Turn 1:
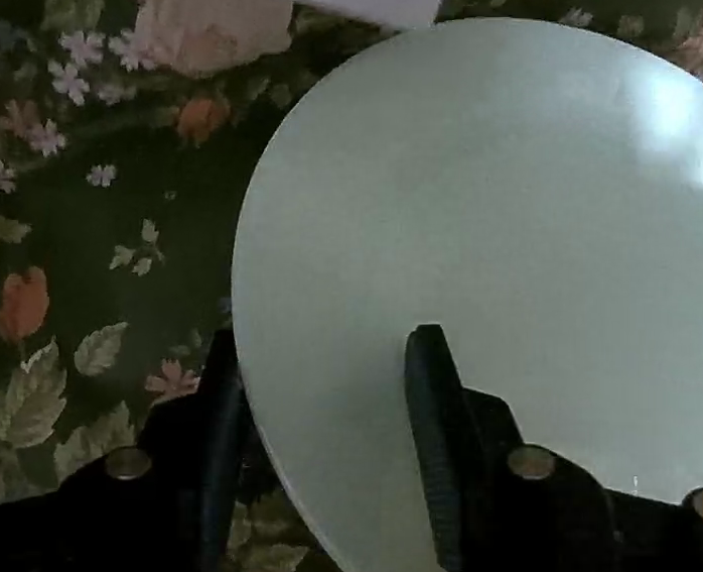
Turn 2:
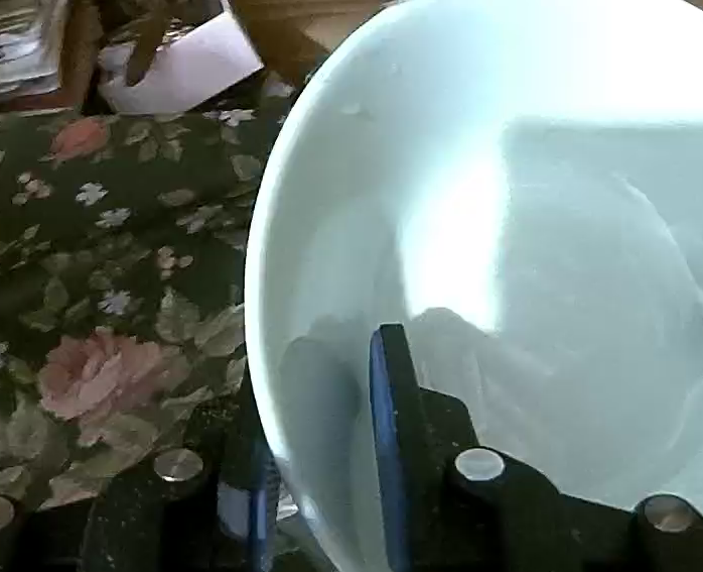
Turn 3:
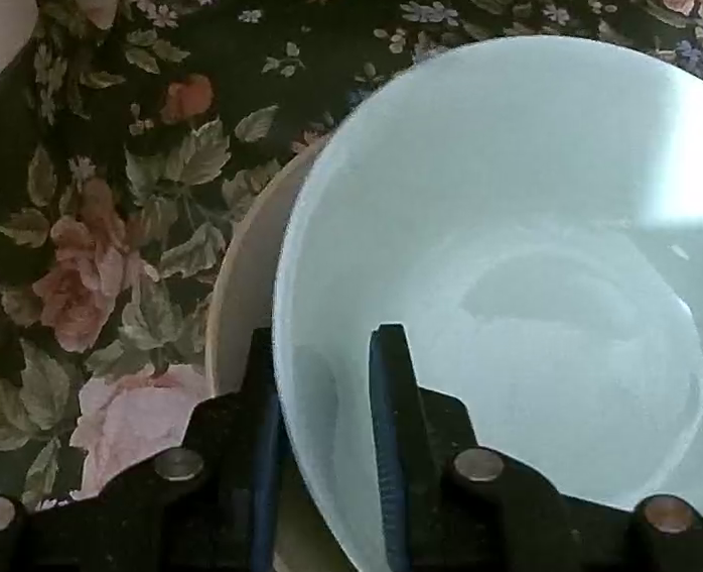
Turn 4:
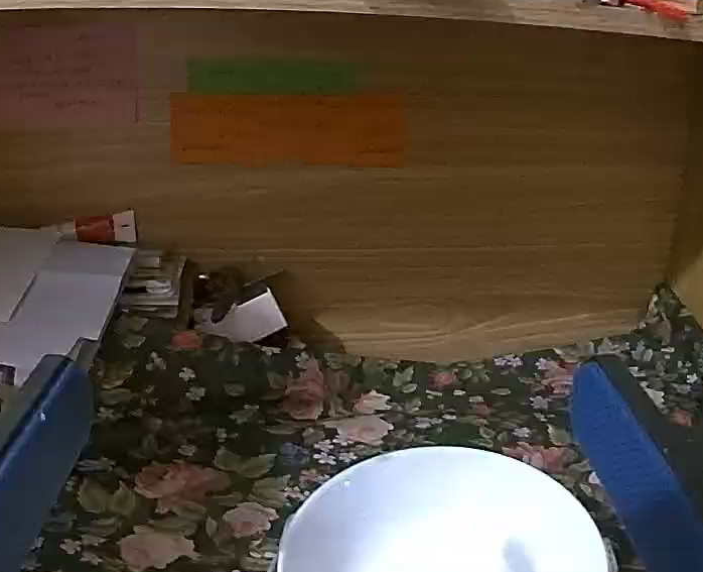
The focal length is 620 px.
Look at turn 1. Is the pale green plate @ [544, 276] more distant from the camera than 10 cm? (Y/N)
Y.
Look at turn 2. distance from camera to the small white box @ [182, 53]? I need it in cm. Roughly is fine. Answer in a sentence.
The small white box @ [182, 53] sits 25 cm from the camera.
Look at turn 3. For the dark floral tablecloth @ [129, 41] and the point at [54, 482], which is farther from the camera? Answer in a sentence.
Between the point at [54, 482] and the dark floral tablecloth @ [129, 41], the one that lies farther from the camera is the dark floral tablecloth @ [129, 41].
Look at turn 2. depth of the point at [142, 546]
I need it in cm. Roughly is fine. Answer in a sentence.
The depth of the point at [142, 546] is 7 cm.
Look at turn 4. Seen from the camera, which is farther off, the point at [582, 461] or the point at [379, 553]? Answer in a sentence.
Of the point at [582, 461] and the point at [379, 553], the one sitting further away is the point at [582, 461].
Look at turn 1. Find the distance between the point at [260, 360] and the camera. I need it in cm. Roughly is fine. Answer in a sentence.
The point at [260, 360] has a depth from the camera of 11 cm.
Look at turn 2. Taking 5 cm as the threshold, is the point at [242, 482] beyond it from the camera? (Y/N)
Y.
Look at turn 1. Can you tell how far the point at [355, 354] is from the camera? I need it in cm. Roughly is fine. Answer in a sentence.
The depth of the point at [355, 354] is 12 cm.
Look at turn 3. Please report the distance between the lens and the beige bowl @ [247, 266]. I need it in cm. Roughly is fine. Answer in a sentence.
The beige bowl @ [247, 266] has a depth from the camera of 14 cm.
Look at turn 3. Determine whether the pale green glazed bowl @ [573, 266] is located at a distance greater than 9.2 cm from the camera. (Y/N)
Y.
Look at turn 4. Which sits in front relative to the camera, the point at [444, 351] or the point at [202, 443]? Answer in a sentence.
Of the point at [202, 443] and the point at [444, 351], the one nearer the lens is the point at [202, 443].
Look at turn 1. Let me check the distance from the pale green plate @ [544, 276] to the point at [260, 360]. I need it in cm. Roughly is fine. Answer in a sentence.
The estimated distance from the point at [260, 360] to the pale green plate @ [544, 276] is 8 cm.
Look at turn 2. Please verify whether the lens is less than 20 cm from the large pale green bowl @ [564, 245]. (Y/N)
Y.
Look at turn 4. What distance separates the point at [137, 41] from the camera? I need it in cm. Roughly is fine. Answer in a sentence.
The point at [137, 41] has a depth from the camera of 47 cm.
